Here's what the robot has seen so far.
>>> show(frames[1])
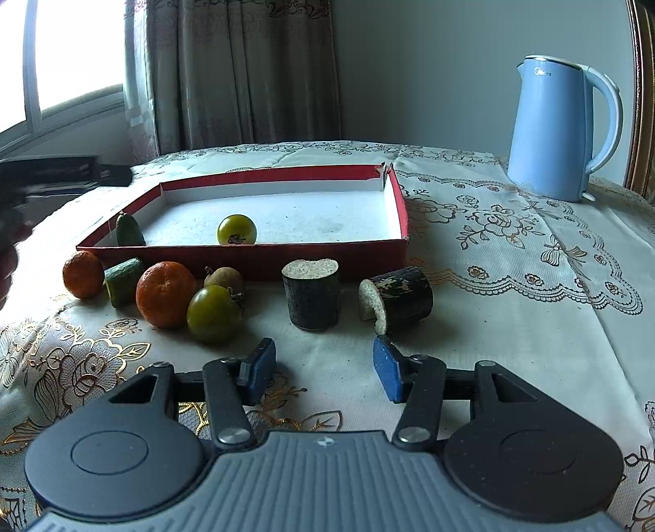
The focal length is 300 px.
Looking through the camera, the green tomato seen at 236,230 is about 24.7 cm away.
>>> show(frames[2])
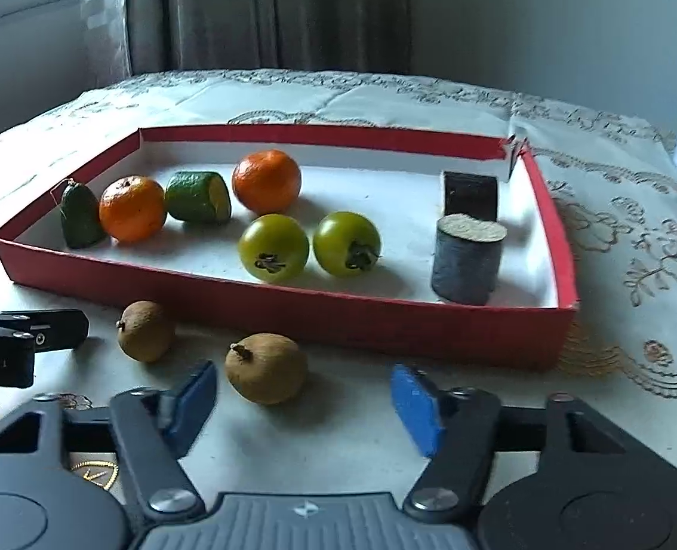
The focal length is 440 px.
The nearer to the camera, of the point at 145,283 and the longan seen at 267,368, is the longan seen at 267,368.
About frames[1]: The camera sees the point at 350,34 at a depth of 104.1 cm.
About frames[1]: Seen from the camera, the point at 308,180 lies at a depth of 36.8 cm.
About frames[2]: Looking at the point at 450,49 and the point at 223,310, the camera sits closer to the point at 223,310.
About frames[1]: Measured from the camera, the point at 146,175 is 58.4 cm away.
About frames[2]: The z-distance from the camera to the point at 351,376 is 17.9 cm.
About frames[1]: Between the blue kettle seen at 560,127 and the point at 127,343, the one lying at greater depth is the blue kettle seen at 560,127.
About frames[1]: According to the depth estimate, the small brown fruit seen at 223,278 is 19.6 cm from the camera.
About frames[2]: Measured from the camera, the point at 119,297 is 20.3 cm away.
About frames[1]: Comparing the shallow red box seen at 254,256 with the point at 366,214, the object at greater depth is the point at 366,214.
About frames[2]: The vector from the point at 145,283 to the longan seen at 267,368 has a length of 7.6 cm.
